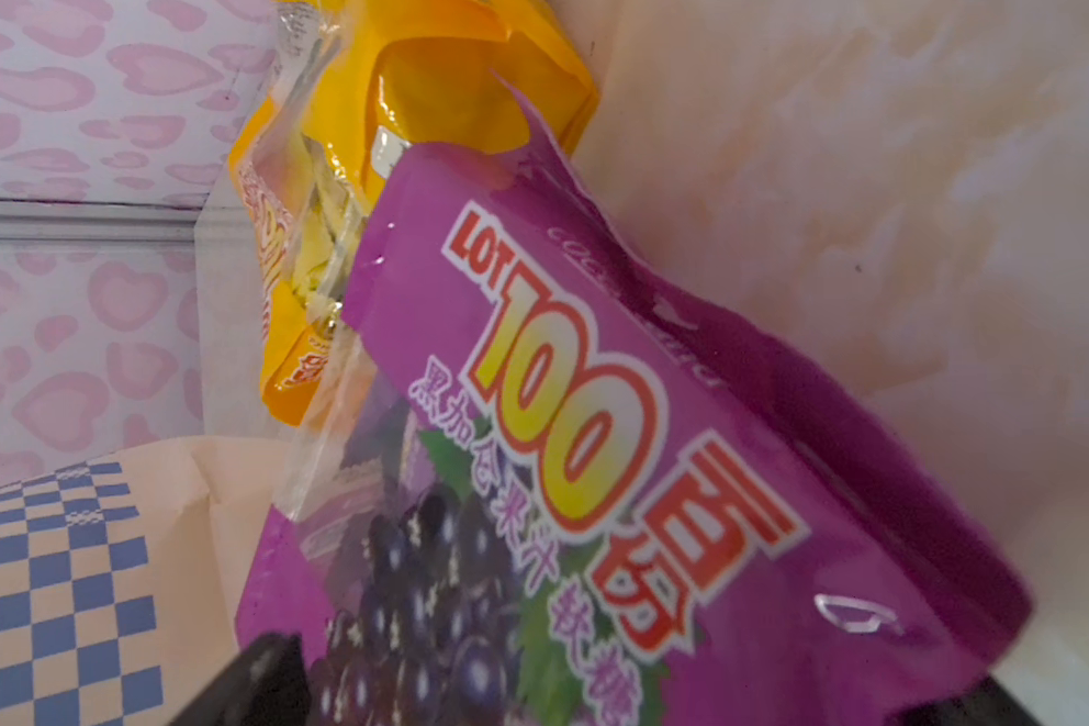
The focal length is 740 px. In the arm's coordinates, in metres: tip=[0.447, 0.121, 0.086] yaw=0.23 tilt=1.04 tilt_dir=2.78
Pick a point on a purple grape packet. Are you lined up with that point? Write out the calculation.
Purple grape packet: pixel (574, 562)
Where the gripper would land, going straight down: (618, 663)
Error right in the picture ~ -0.010 m
Error up in the picture ~ 0.009 m
Picture right, in the arm's axes = (cos(yaw), sin(yaw)) = (cos(0.23), sin(0.23)) = (0.974, 0.228)
Picture up, in the arm's axes = (-sin(yaw), cos(yaw)) = (-0.228, 0.974)
Move = error right * picture right + error up * picture up = -0.010 * (0.974, 0.228) + 0.009 * (-0.228, 0.974) = (-0.012, 0.006) m
Target = tip + move = (0.447, 0.121) + (-0.012, 0.006) = (0.435, 0.127) m
Distance to move = sqrt((-0.012)**2 + 0.006**2) = 0.013 m
Lined up (within 0.02 m)? 0.013 < 0.02, so yes
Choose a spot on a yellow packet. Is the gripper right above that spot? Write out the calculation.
Yellow packet: pixel (390, 81)
Where the gripper would land, going straight down: (618, 663)
Error right in the picture ~ -0.094 m
Error up in the picture ~ 0.093 m
Picture right, in the arm's axes = (cos(yaw), sin(yaw)) = (cos(0.23), sin(0.23)) = (0.974, 0.228)
Picture up, in the arm's axes = (-sin(yaw), cos(yaw)) = (-0.228, 0.974)
Move = error right * picture right + error up * picture up = -0.094 * (0.974, 0.228) + 0.093 * (-0.228, 0.974) = (-0.113, 0.069) m
Target = tip + move = (0.447, 0.121) + (-0.113, 0.069) = (0.334, 0.190) m
Distance to move = sqrt((-0.113)**2 + 0.069**2) = 0.132 m
Lined up (within 0.02 m)? 0.132 >= 0.02, so no
